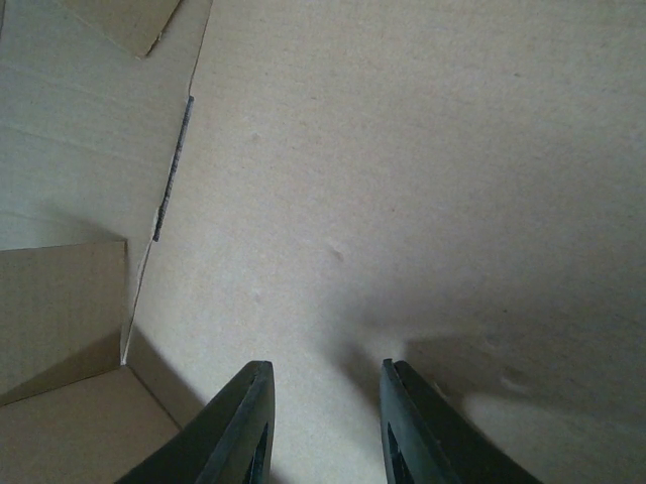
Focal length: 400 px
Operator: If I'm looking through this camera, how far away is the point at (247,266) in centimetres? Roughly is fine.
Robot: 13
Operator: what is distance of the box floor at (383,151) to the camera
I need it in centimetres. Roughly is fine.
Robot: 10
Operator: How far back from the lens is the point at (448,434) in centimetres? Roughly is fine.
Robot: 6
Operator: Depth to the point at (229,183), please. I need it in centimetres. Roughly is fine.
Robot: 14
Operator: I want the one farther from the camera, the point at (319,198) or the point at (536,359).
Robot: point at (319,198)
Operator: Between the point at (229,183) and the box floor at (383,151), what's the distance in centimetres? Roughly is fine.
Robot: 6
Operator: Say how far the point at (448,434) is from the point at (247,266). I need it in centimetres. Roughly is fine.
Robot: 8
